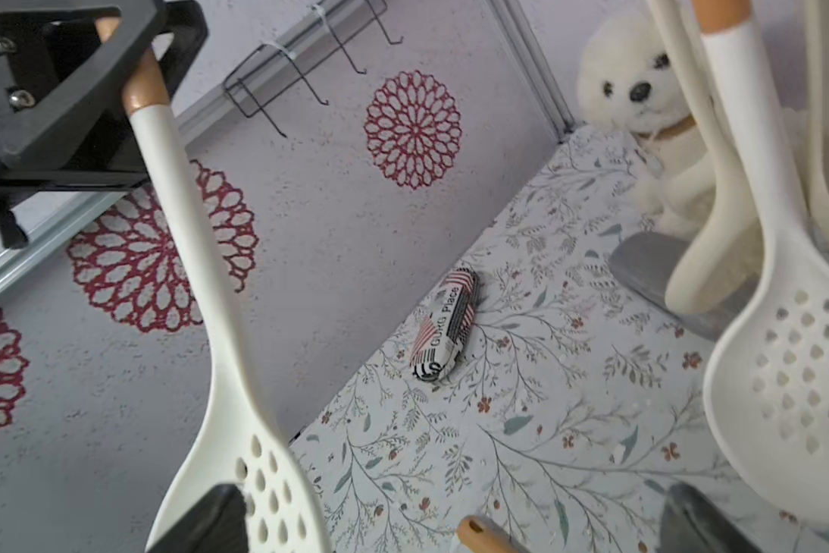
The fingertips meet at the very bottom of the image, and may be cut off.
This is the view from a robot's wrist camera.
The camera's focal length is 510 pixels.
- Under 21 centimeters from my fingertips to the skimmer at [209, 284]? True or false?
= true
